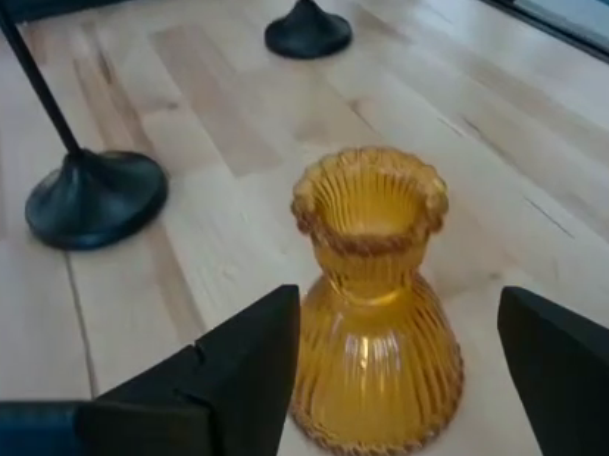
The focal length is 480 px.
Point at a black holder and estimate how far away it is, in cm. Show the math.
Position in the image: (311, 34)
Endpoints: (292, 9), (350, 38)
Span in pixels = sqrt((350 - 292)**2 + (38 - 9)**2) = 65 px
True span ~ 4.9 cm
Distance from the camera = focal length * true span / span in pixels = 480 * 4.9 / 65 = 36.2 cm
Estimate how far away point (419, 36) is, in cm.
37.9
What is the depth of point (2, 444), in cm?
3.6
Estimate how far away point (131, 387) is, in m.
0.062
